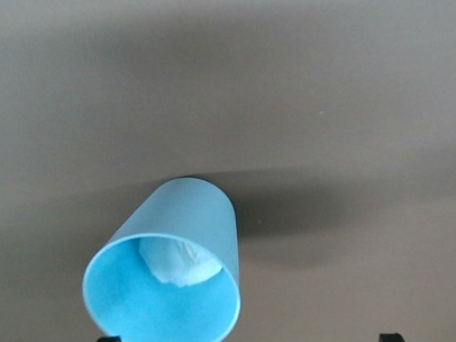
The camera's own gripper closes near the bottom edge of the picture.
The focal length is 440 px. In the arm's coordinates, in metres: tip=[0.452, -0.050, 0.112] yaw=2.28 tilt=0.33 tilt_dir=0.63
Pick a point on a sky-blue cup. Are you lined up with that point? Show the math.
Sky-blue cup: pixel (180, 233)
Where the gripper would land: (267, 192)
Error right in the image ≈ -0.035 m
Error up in the image ≈ 0.019 m (measured in the arm's xy plane; from this camera angle, the point appears below the landing spot)
Image right, in the arm's axes = (cos(yaw), sin(yaw)) = (cos(2.28), sin(2.28)) = (-0.651, 0.759)
Image up, in the arm's axes = (-sin(yaw), cos(yaw)) = (-0.759, -0.651)
Move = error right × image right + error up × image up = -0.035 × (-0.651, 0.759) + 0.019 × (-0.759, -0.651) = (0.008, -0.039) m
Goal = tip + move = (0.452, -0.050) + (0.008, -0.039) = (0.460, -0.089) m
Distance to move = √(0.008² + (-0.039)²) = 0.040 m
Lined up (within 0.02 m)? 0.040 ≥ 0.02, so no
